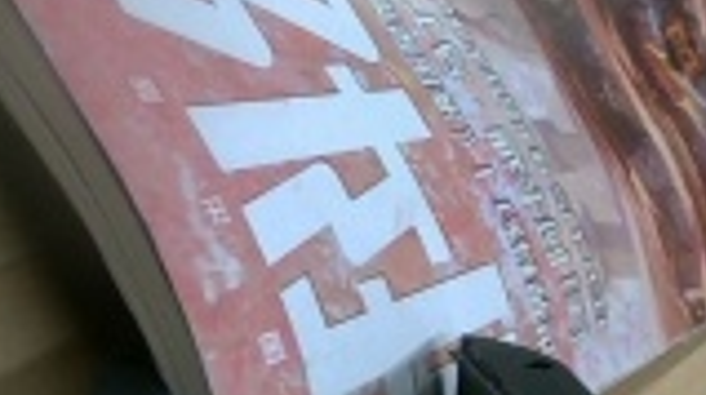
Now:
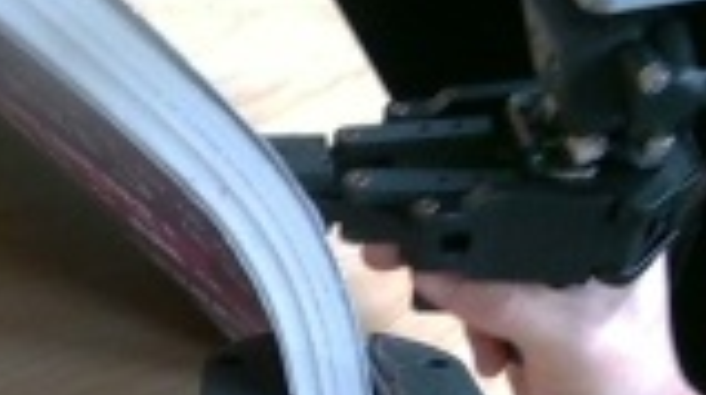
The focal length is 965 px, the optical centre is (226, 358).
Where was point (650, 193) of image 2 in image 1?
out of view
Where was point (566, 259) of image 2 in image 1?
out of view
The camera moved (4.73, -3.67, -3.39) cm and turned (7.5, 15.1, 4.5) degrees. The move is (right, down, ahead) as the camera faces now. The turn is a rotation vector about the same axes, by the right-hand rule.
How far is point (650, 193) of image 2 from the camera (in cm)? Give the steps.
Same point in image 1: out of view, so can't triangulate
Depth by eye ~ 25.2 cm
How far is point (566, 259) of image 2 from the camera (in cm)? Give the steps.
Same point in image 1: out of view, so can't triangulate
Depth by eye ~ 25.9 cm
